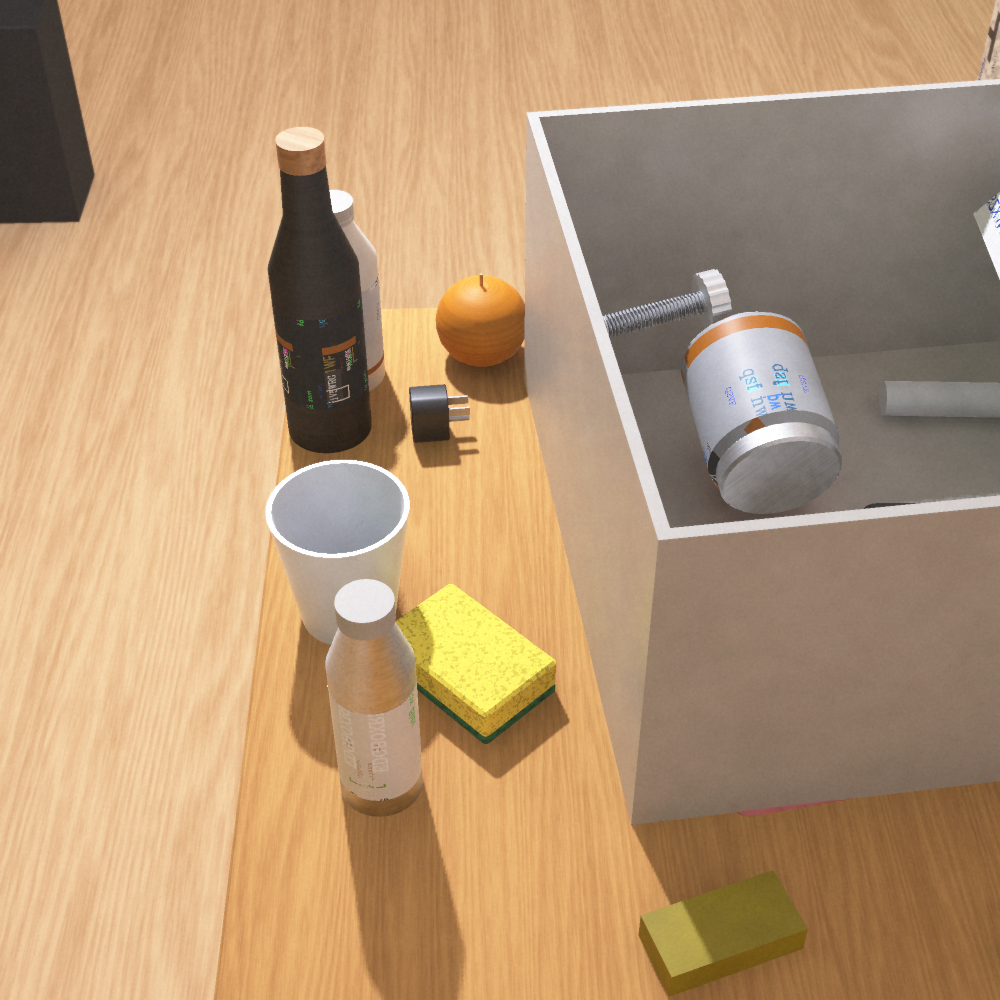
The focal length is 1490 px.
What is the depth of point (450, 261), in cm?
289.0
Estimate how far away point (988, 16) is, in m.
3.667
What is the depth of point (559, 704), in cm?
88.7
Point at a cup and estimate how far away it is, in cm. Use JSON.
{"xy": [337, 525], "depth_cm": 93.6}
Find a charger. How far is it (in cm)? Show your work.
Location: (434, 412)
Opposite edges: (410, 414), (469, 410)
Apparent size = √((469 - 410)² + (414 - 410)²) = 59 px
Real size ≈ 4.2 cm
Distance = focal length × real size / apparent size = 1490 × 4.2 / 59 = 106.1 cm
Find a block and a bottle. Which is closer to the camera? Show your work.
Block: pixel (721, 932), depth ≈ 75.4 cm
Bottle: pixel (317, 305), depth ≈ 96.9 cm
Depths: 75.4 < 96.9
Closer to the camera: block
